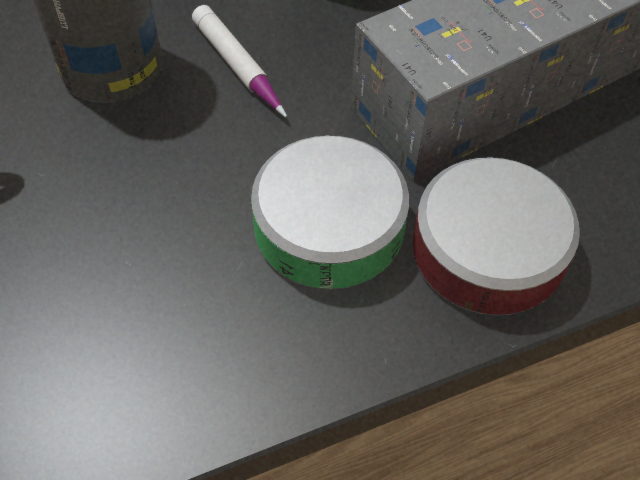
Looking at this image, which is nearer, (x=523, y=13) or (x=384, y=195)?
(x=384, y=195)

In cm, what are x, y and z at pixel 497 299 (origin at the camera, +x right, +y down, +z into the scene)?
(9.1, 3.0, 41.0)

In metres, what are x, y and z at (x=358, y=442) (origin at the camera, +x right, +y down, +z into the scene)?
(0.060, 0.313, 1.240)

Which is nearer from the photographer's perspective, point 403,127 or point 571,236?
point 571,236

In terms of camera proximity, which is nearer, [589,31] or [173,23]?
[589,31]

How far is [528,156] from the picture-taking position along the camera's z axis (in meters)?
0.49

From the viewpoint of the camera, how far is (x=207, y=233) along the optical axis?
0.46 m

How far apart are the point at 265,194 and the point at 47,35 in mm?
170

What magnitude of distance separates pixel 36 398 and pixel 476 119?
0.28 metres

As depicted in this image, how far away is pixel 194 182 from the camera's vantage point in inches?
18.70

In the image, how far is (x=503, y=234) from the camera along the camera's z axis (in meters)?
0.41

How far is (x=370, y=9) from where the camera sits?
55.9cm

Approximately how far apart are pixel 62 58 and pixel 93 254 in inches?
4.90

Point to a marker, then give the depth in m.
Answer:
[235, 56], 0.513 m

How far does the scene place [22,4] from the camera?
0.56 metres

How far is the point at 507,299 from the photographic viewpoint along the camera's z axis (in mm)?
409

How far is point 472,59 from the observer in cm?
43.5

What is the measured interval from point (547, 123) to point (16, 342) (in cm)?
33.7
